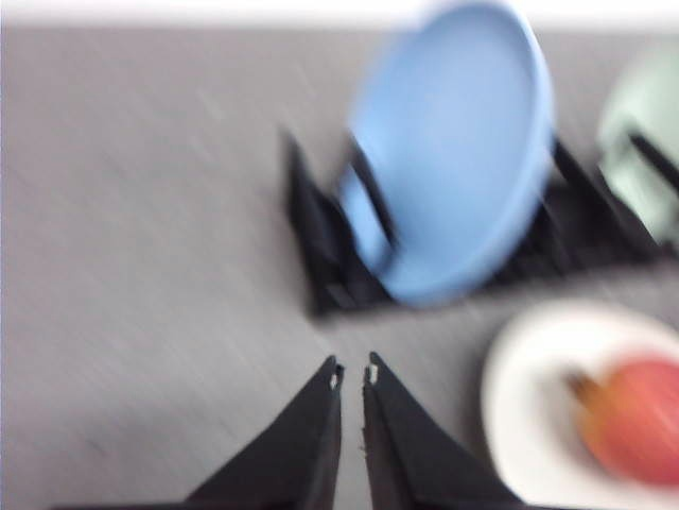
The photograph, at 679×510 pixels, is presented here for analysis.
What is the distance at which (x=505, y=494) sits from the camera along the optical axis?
7.1 cm

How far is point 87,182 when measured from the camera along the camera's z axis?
0.432 metres

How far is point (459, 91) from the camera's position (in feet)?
1.155

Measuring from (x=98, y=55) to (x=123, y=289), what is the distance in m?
0.359

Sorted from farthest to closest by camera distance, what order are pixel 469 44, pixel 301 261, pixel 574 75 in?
pixel 574 75
pixel 301 261
pixel 469 44

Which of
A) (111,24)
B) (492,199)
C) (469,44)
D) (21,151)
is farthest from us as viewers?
(111,24)

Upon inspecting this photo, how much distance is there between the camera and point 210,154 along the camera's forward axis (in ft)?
1.579

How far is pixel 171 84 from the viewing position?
1.816 ft

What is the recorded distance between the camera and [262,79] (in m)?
0.587

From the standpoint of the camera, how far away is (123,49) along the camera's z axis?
58.8 cm

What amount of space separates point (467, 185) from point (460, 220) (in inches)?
0.97

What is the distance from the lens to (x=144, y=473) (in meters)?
0.280

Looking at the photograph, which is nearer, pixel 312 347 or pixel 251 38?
pixel 312 347

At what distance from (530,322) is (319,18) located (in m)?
0.534

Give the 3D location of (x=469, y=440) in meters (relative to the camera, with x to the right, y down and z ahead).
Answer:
(0.077, 0.123, 0.321)

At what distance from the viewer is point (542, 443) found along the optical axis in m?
0.325

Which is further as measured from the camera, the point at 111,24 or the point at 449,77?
the point at 111,24

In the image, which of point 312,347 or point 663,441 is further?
point 312,347

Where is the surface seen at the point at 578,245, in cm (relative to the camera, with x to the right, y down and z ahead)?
(19.1, -0.7, 41.1)

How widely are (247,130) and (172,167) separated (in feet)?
0.313

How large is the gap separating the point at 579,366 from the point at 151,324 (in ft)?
1.043

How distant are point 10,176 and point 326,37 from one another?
1.420 feet

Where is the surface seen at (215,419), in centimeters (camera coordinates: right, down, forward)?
(-8.7, 10.4, 30.6)
